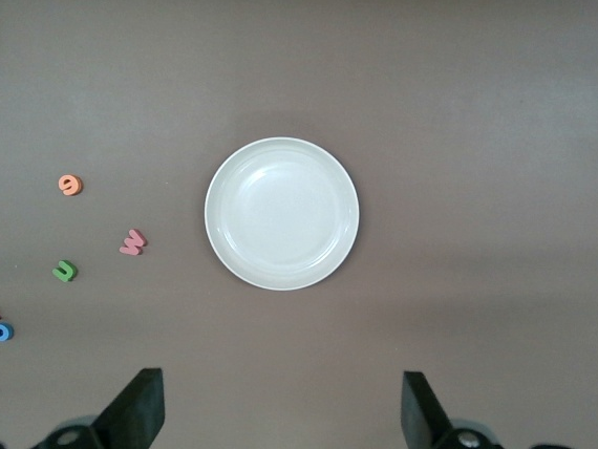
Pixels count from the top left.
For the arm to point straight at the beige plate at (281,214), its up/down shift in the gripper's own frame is 0.039 m up.
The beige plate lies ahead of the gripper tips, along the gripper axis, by 0.386 m.
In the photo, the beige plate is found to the left of the gripper.
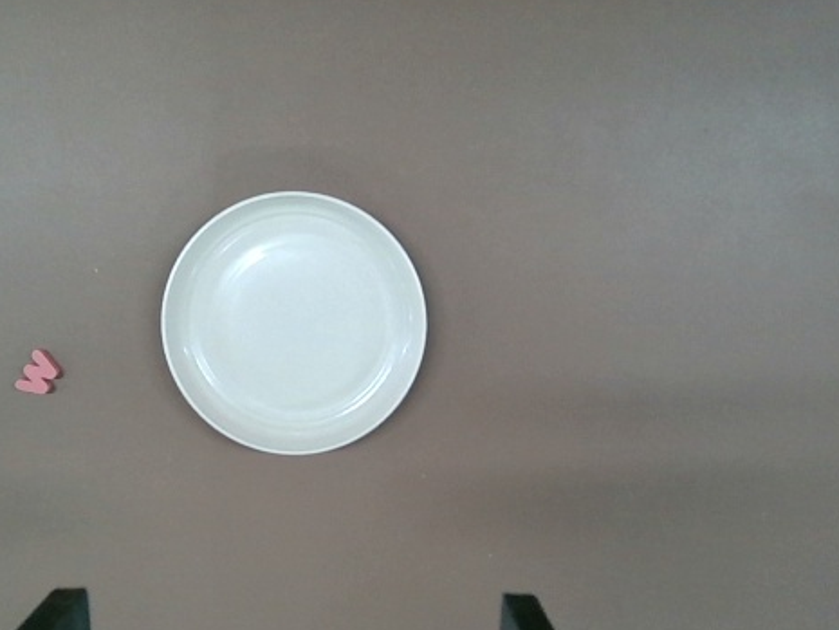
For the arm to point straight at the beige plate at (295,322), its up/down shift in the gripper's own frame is 0.041 m up.
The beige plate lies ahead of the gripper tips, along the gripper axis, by 0.387 m.
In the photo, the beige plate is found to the left of the gripper.
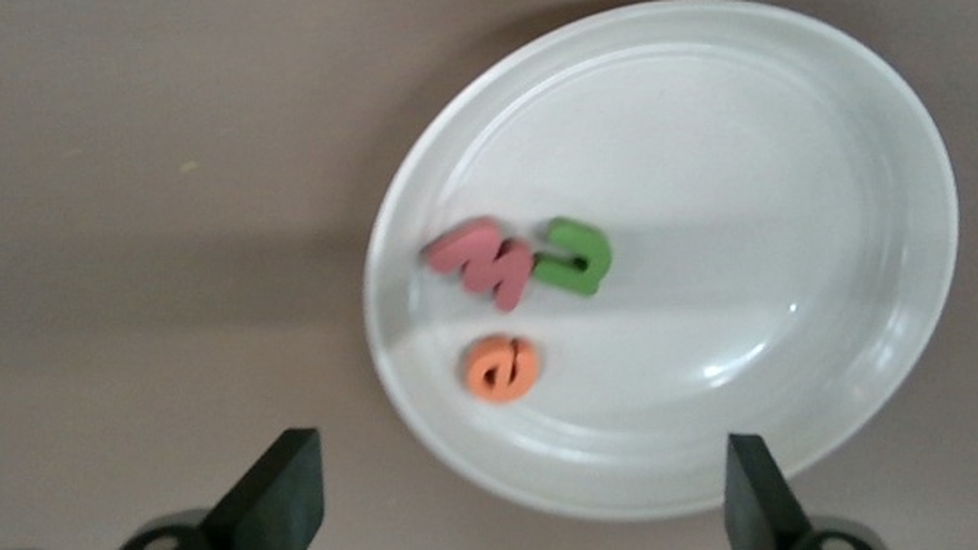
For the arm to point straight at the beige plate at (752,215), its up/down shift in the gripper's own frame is 0.044 m up.
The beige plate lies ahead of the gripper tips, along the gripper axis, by 0.084 m.
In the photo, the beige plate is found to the right of the gripper.
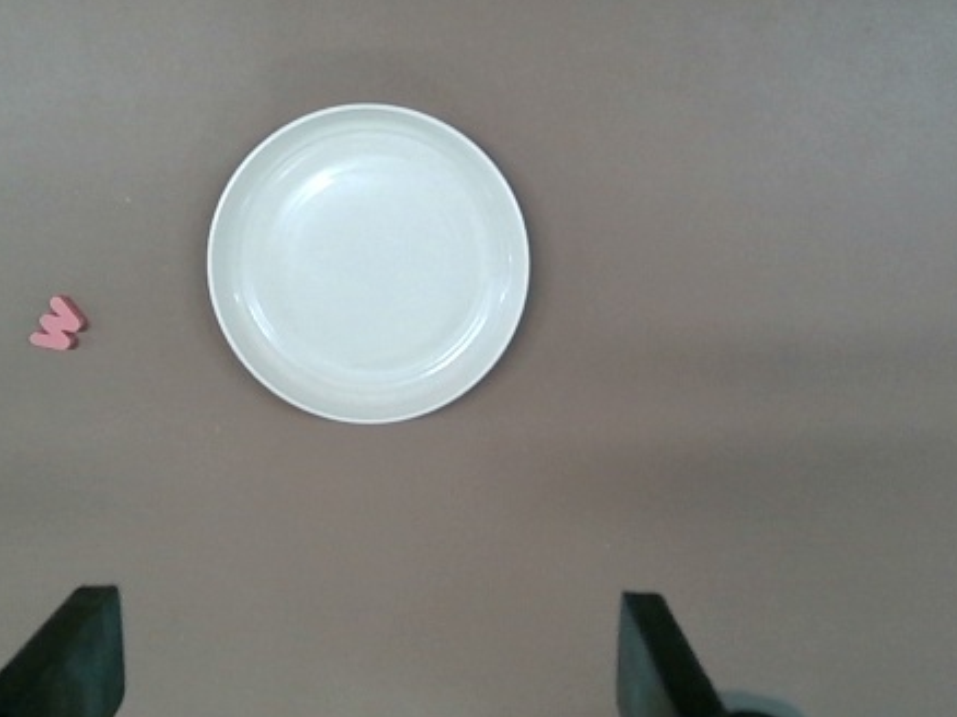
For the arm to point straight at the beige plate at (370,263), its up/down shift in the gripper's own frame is 0.041 m up.
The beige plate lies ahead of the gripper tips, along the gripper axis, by 0.385 m.
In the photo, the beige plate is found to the left of the gripper.
